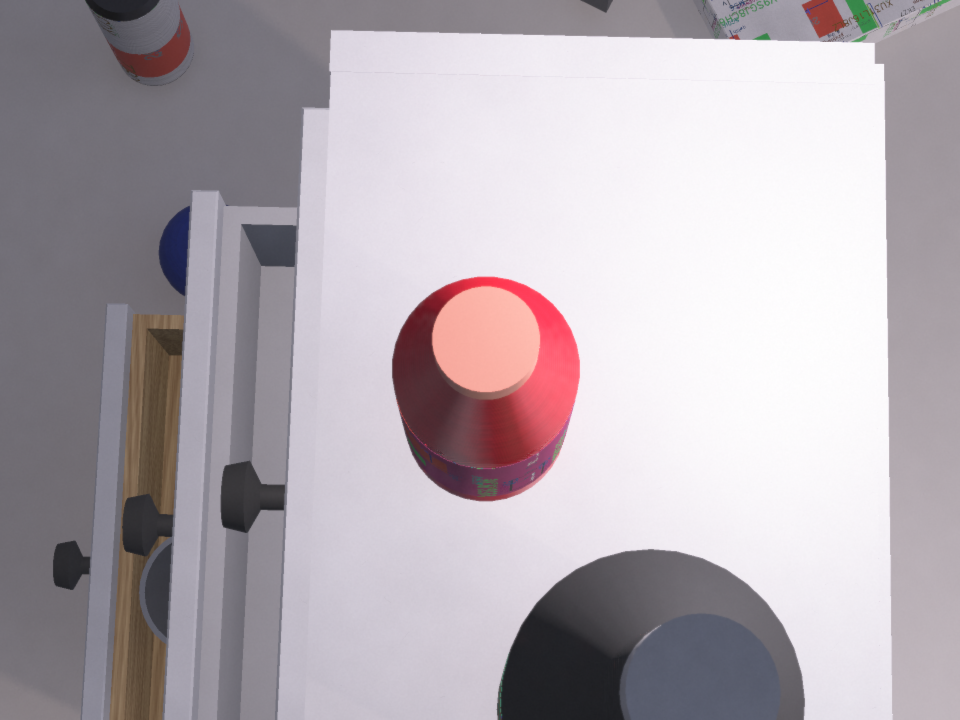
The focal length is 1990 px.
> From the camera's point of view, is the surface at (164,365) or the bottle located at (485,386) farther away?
the surface at (164,365)
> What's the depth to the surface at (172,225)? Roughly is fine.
about 1.3 metres
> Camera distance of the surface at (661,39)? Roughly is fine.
about 0.7 metres
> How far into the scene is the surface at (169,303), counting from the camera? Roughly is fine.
about 1.3 metres
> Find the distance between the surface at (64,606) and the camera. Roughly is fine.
about 1.3 metres
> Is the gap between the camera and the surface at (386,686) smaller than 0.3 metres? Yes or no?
no
